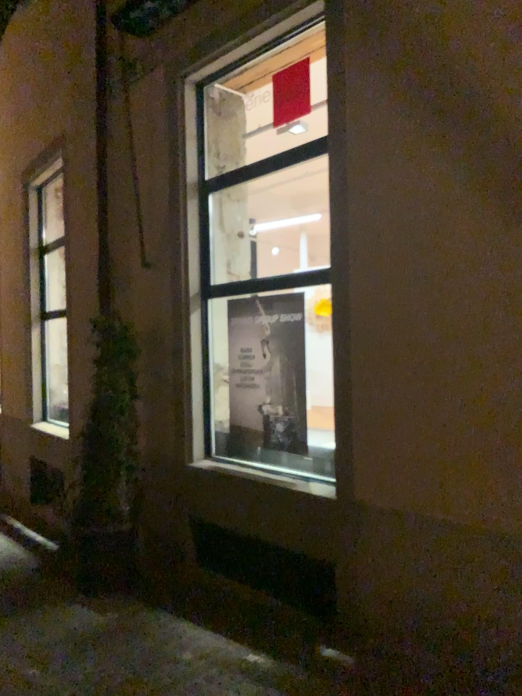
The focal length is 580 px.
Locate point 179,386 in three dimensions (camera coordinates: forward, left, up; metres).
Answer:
(4.78, 0.66, -0.37)

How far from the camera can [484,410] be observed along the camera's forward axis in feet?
9.16

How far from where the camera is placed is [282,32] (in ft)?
12.5

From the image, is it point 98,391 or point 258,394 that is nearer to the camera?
point 258,394

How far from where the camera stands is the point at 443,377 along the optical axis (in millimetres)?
2953

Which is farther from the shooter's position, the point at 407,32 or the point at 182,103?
the point at 182,103

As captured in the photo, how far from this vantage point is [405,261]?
10.2 ft

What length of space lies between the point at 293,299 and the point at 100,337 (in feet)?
5.41

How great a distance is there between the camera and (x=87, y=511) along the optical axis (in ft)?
15.0

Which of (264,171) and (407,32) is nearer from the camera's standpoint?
(407,32)

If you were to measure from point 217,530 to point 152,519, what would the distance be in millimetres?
623

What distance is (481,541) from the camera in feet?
9.22

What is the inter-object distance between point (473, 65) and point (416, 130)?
0.39m

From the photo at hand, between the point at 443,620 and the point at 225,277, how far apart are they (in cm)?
289

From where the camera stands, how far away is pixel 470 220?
2.83m

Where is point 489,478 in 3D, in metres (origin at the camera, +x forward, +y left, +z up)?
(2.78, -1.09, -0.66)

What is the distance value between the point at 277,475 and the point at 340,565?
2.53ft

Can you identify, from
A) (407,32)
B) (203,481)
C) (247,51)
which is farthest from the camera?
(203,481)

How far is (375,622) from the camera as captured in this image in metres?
3.26

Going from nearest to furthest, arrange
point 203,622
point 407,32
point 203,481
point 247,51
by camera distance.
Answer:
point 407,32
point 203,622
point 247,51
point 203,481

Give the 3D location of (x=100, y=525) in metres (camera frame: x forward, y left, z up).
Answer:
(4.58, 1.25, -1.45)

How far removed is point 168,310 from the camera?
16.0 feet

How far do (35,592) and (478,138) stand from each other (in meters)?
4.20
